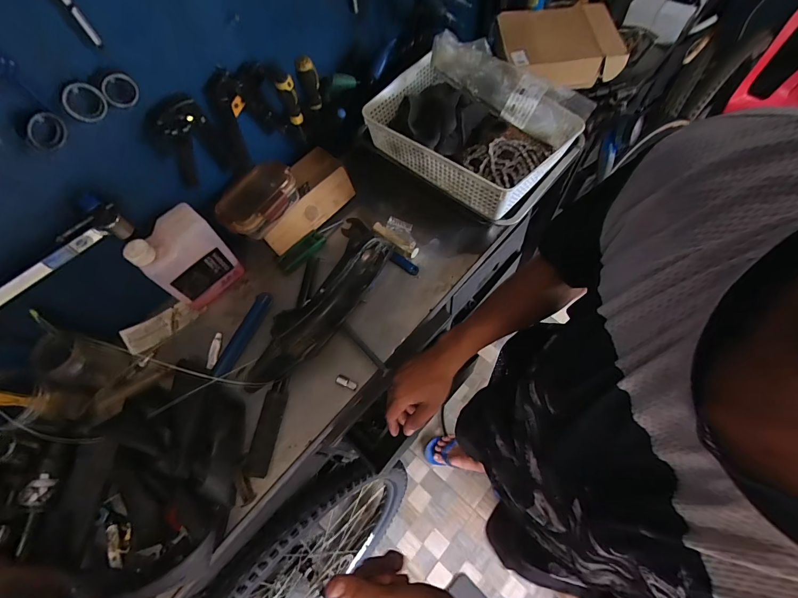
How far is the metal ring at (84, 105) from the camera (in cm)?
43.1
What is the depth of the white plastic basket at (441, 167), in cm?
68.7
